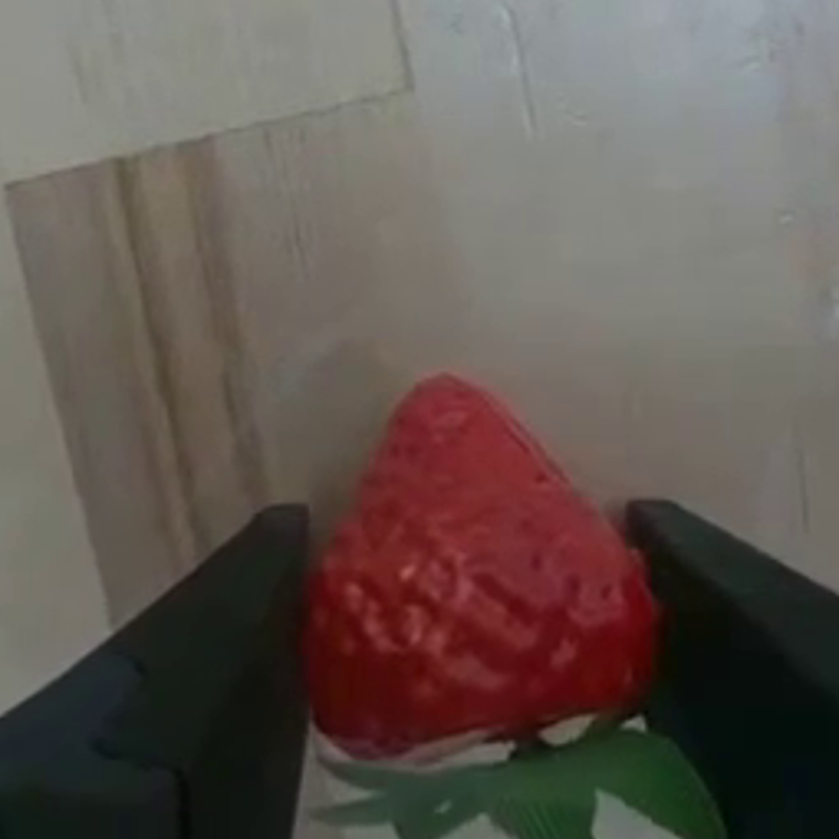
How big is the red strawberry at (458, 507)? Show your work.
True size ≈ 3.5 cm
Edges: (437, 376), (496, 737)
Apparent size = √((496 - 437)² + (737 - 376)²) = 366 px
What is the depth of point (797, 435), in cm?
11.7
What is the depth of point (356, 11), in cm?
11.2
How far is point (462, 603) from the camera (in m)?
0.089
